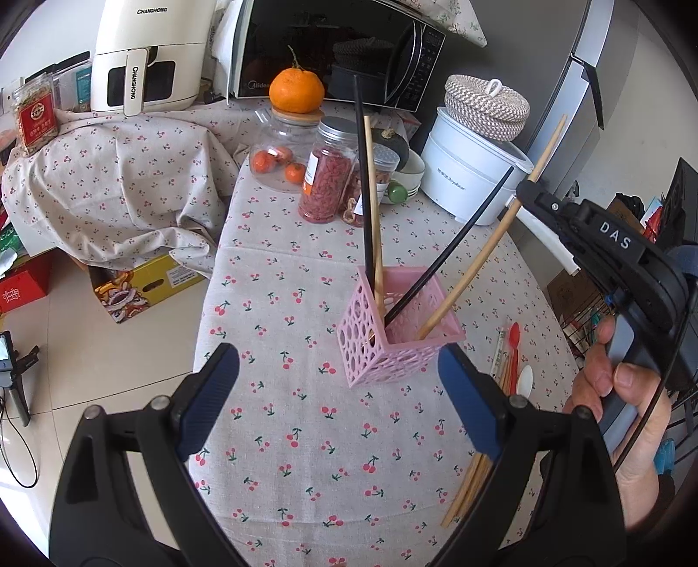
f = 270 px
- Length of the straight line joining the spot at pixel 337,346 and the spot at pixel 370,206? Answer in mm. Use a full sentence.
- The straight-line distance between the spot at pixel 337,346 and the spot at pixel 370,206 is 156 millimeters.
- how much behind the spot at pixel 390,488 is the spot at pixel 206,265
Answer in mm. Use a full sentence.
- With the spot at pixel 390,488 set to zero depth, the spot at pixel 206,265 sits at 358 millimeters.
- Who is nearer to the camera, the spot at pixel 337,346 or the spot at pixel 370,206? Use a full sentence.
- Comparing the spot at pixel 337,346 with the spot at pixel 370,206, the nearer to the camera is the spot at pixel 370,206.
